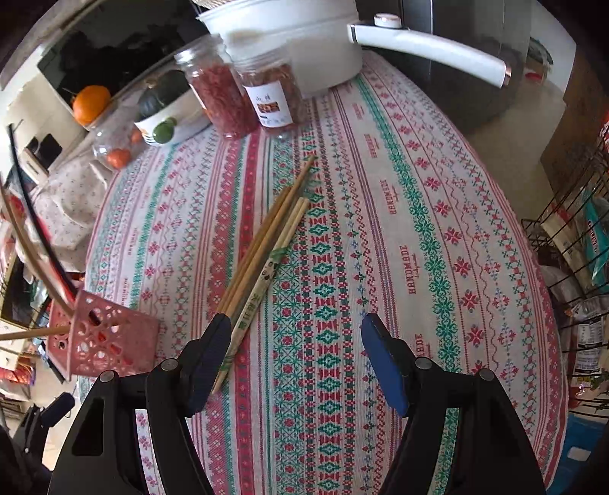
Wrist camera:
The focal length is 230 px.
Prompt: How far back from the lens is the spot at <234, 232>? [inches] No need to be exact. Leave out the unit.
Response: 9

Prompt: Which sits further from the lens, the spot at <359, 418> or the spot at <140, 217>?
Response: spot at <140, 217>

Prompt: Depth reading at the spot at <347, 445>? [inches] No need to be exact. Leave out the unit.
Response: 5

